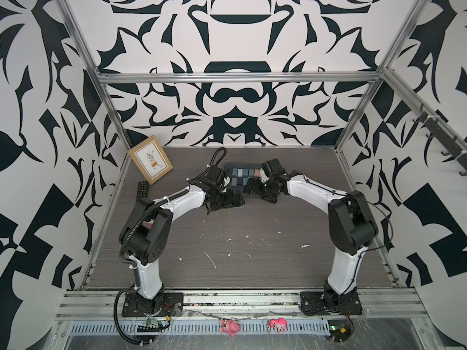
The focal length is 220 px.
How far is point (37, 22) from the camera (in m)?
0.66
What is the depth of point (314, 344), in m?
0.69
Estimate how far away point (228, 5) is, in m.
0.76
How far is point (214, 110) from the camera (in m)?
1.09
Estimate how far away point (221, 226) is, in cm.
94.0
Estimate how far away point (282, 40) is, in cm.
84.0
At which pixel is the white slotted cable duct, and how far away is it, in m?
(105, 327), 0.715 m
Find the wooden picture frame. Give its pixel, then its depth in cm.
(151, 159), 105.2 cm
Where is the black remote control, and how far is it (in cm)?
(142, 186), 103.2 cm
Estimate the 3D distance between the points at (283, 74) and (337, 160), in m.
0.57
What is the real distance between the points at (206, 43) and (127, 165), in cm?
72.2
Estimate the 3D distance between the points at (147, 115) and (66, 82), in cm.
37.9
